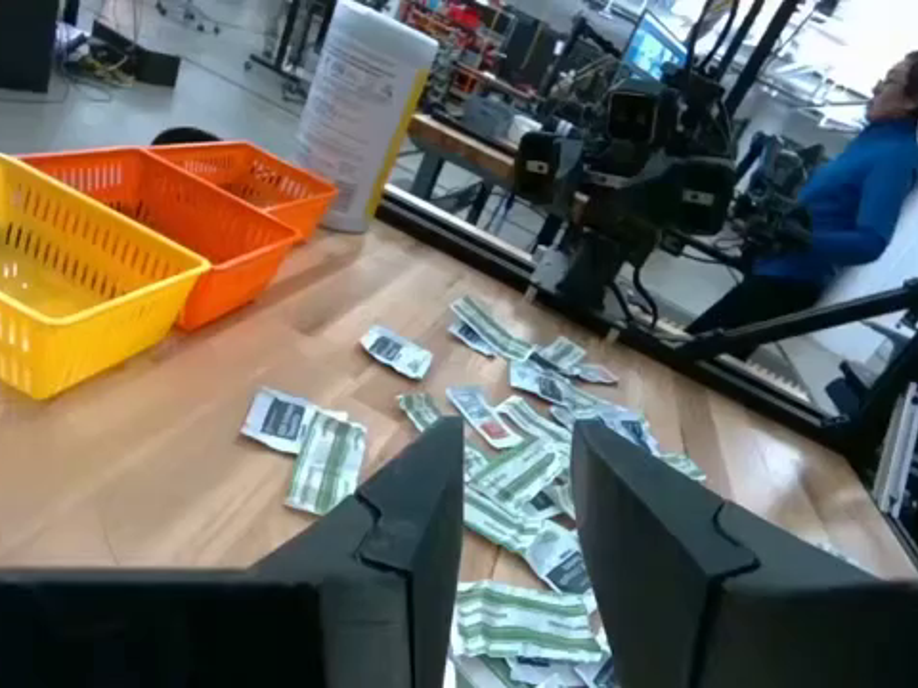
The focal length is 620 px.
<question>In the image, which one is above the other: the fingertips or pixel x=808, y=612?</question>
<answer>the fingertips</answer>
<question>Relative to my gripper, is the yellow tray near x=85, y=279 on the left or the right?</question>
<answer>left</answer>
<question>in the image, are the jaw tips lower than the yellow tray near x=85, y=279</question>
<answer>yes</answer>
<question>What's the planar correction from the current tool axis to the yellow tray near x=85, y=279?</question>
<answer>left: 24.5 centimeters, down: 3.3 centimeters</answer>
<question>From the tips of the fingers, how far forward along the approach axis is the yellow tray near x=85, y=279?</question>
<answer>27.4 centimeters</answer>
